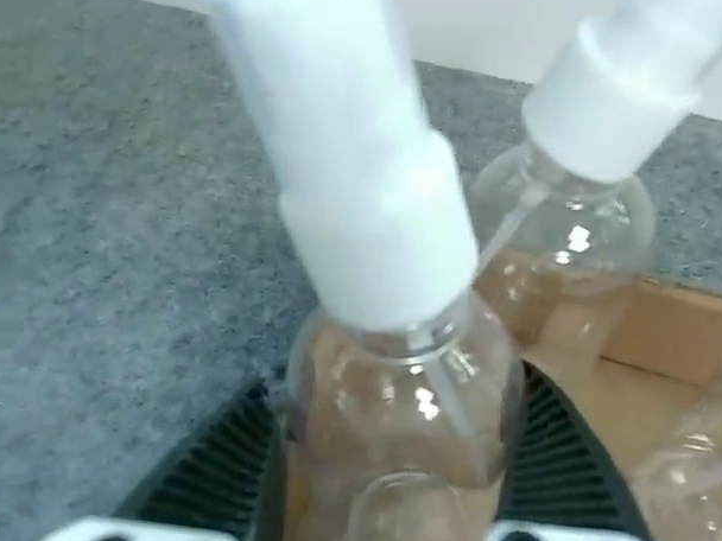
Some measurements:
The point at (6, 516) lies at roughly 6.7 inches from the camera.
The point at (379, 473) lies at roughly 3.9 inches from the camera.
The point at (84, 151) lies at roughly 10.7 inches from the camera.
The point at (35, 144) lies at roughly 11.0 inches from the camera.
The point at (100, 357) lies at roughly 7.9 inches from the camera.
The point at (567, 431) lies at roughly 3.8 inches from the camera.
